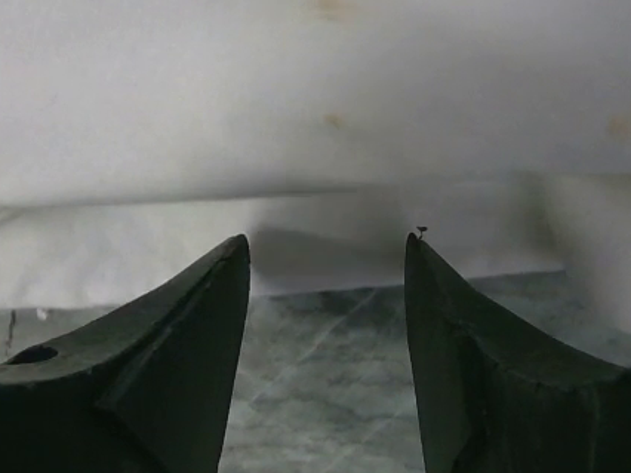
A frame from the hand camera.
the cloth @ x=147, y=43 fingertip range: 0.066 m
